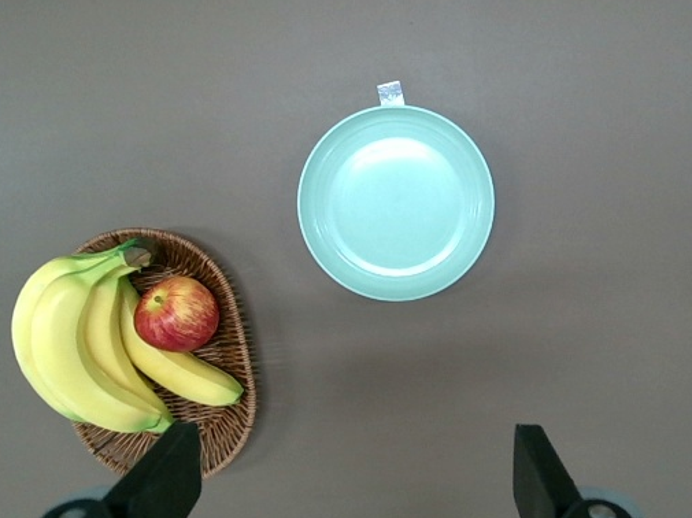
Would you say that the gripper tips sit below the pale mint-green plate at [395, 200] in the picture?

Yes.

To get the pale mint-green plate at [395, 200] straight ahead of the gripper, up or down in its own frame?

For pointing at the pale mint-green plate at [395, 200], the required vertical shift in gripper coordinates is up.

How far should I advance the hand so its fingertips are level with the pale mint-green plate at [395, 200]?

To be level with the pale mint-green plate at [395, 200], the gripper must still advance 39 cm.

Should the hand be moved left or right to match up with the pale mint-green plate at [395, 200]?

To line up with the pale mint-green plate at [395, 200], the gripper must shift right.

